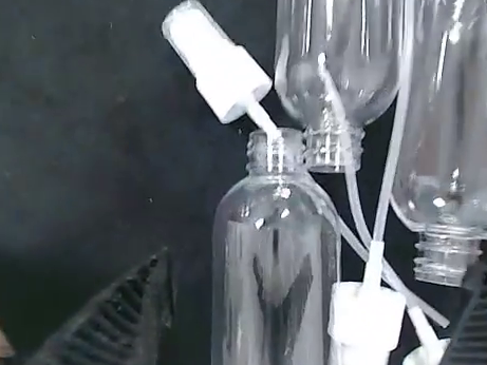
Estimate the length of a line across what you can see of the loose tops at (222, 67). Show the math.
Physical size ~ 2.2 cm
Opposite edges: (197, 87), (246, 51)
Size in the image = sqrt((246 - 197)**2 + (87 - 51)**2) = 61 px
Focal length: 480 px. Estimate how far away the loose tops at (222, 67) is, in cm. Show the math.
Depth = focal length * physical size / size in the image = 480 * 2.2 / 61 = 17.3 cm
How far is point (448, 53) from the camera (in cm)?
15.9
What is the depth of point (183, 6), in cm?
19.1
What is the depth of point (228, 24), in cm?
19.0
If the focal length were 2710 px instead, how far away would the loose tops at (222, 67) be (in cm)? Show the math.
Depth = focal length * physical size / size in the image = 2710 * 2.2 / 61 = 97.7 cm
